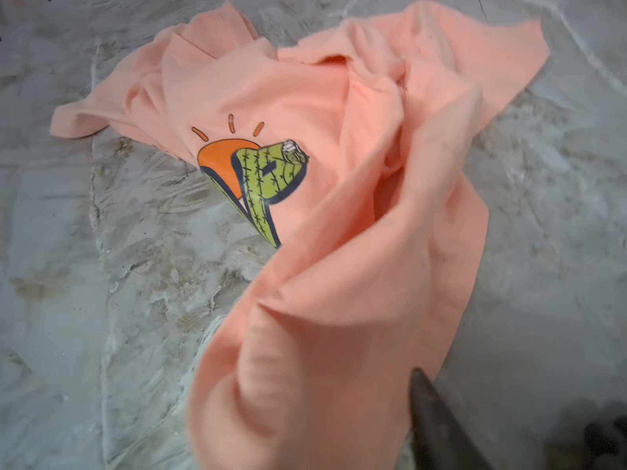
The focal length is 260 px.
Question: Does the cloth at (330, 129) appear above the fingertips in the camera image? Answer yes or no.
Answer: Yes

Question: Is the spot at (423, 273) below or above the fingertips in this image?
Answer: Above

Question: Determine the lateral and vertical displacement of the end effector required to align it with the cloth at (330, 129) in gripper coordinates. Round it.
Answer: Left 1 centimeter, up 6 centimeters

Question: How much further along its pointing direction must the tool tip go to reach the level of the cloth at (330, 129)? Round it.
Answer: 16 centimeters

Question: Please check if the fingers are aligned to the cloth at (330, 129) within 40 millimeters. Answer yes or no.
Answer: No

